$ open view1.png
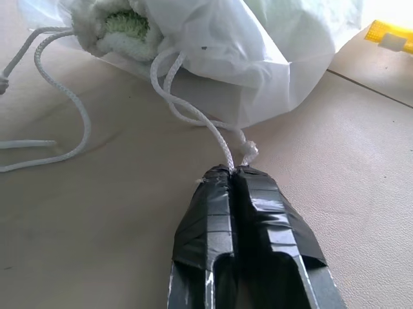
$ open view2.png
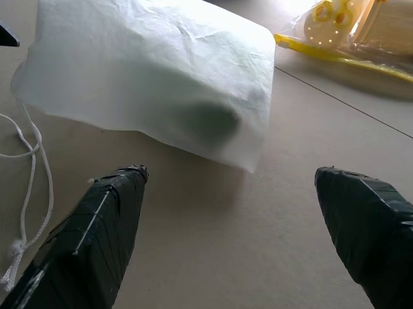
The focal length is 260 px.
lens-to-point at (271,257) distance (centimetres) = 17.4
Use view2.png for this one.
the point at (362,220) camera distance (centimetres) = 7.1
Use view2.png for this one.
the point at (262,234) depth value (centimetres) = 18.6
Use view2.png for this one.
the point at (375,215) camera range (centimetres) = 6.6
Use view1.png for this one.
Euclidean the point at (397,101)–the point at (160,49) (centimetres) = 13.8
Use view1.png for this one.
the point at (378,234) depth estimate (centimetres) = 9.3
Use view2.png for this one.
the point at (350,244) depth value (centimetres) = 7.6
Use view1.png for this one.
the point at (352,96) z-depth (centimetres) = 15.2
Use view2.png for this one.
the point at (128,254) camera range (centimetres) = 7.9
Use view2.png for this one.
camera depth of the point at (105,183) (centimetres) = 7.5
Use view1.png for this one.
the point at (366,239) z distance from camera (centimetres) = 9.1
